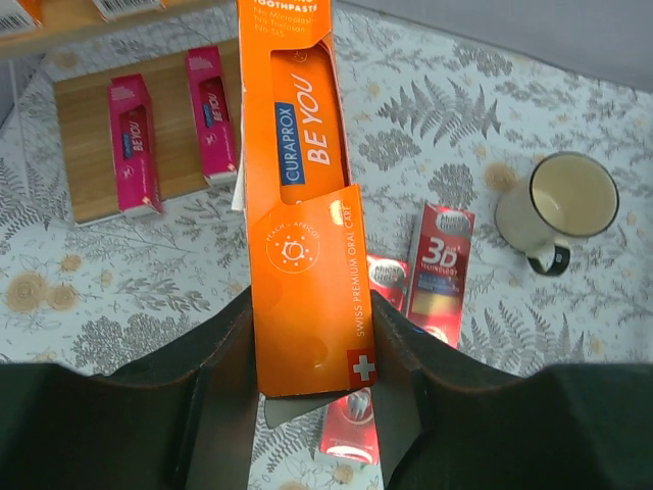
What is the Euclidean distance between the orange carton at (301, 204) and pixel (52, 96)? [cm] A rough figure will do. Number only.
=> 53
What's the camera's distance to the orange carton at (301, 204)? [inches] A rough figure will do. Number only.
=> 5
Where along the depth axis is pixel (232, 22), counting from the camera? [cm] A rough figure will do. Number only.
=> 53
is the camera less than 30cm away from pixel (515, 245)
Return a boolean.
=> False
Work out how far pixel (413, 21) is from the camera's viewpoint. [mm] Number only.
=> 547
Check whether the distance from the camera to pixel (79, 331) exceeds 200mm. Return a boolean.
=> True
